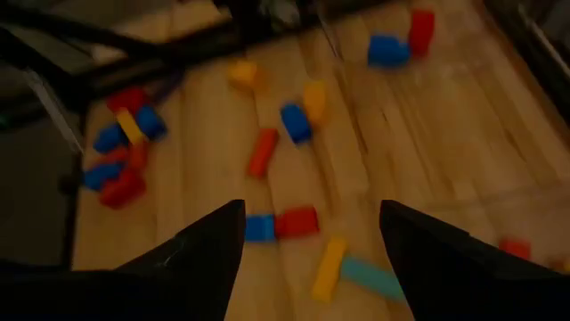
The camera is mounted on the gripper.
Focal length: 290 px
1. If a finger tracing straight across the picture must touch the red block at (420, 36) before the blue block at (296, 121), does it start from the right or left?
Right
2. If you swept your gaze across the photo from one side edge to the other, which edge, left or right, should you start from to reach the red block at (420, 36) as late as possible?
Left
